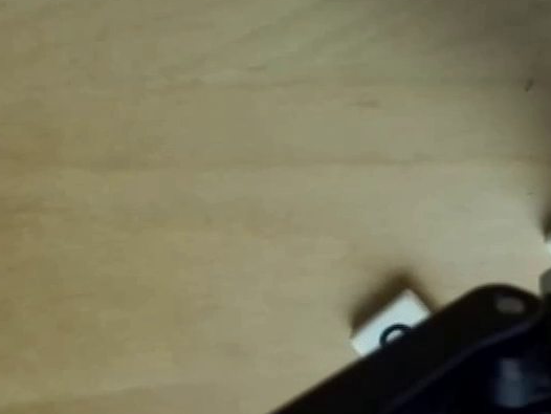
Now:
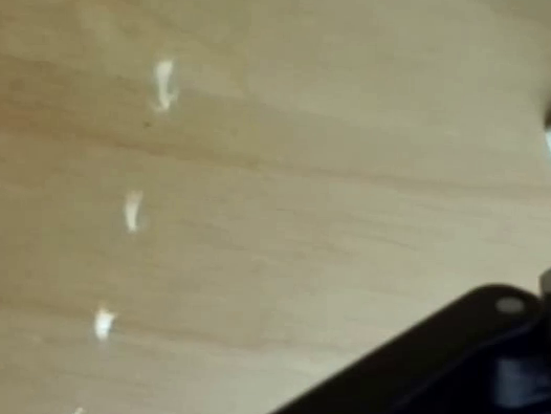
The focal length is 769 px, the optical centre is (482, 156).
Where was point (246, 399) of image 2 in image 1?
out of view
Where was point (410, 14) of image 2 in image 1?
[176, 265]
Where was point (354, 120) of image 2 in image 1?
[160, 384]
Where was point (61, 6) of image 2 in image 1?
out of view
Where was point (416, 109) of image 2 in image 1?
[218, 355]
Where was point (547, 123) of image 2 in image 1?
[356, 326]
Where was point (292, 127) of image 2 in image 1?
[101, 410]
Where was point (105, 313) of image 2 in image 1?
out of view
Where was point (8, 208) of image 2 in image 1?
out of view
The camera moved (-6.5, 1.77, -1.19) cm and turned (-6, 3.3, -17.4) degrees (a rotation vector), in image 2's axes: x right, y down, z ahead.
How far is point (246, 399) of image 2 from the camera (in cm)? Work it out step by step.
In image 1: out of view, so can't triangulate
Depth ≈ 22.0 cm
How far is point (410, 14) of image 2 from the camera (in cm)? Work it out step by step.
In image 1: (176, 265)
Lens distortion: small
Corrected for the turn = (176, 265) rotated by (6, -3.3, 17.4) degrees = (118, 82)
Disparity in x = 118 − 410 = -292 px
Pixels from centre = 118 − 482 = -364 px
Depth = (focal length × move right − pixels from centre × move ahead) ÷ disparity = (769 × (-6.5) − (-364) × (-1.19)) ÷ (-292) = (-4998.5 − 433.16) ÷ (-292) = -5431.66 ÷ (-292) = 18.6 cm
